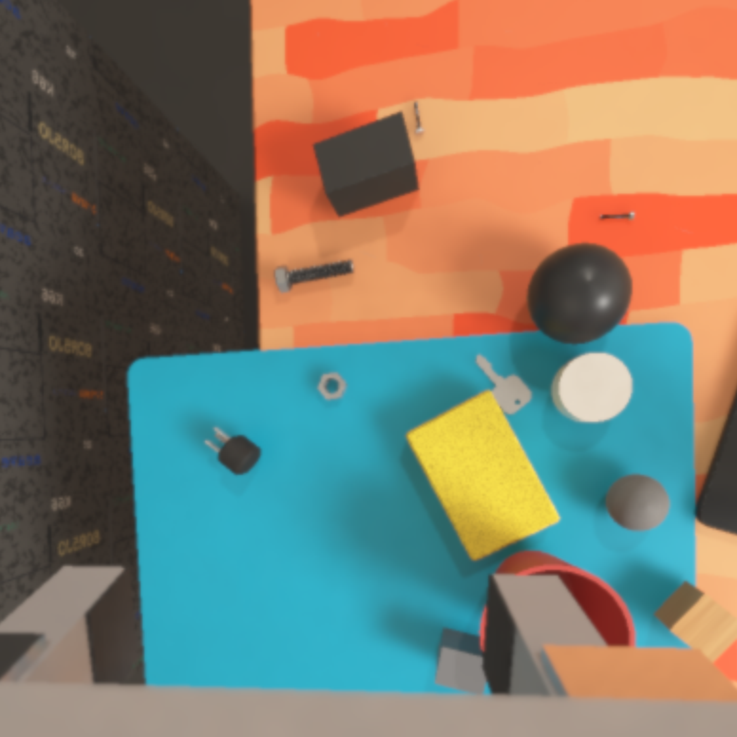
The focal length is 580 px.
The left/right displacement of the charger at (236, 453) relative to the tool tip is 85mm to the left.
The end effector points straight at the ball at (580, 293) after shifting 147mm to the right and 65mm up.
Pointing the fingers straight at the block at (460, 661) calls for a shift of 83mm to the right and 189mm down.
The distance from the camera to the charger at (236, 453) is 450mm.
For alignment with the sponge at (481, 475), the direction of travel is right.
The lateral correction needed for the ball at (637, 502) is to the right.
